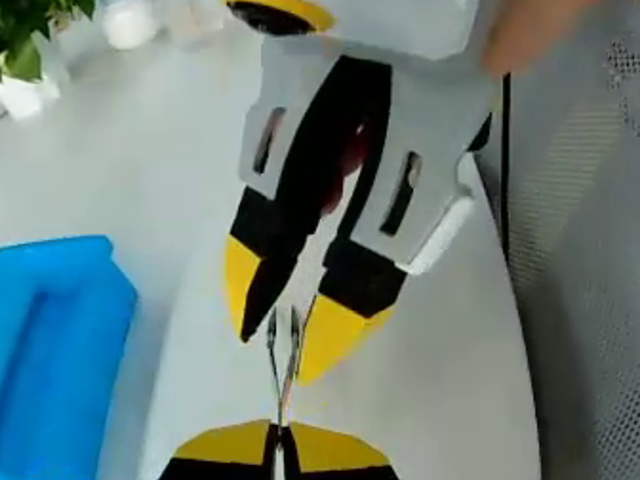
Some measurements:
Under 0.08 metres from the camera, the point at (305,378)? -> no
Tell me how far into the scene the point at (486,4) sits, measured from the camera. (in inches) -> 3.2
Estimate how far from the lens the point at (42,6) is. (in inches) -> 16.2
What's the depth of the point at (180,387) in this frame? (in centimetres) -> 20.7
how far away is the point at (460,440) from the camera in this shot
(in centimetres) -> 16.8
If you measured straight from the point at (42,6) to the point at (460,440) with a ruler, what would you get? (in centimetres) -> 68.7
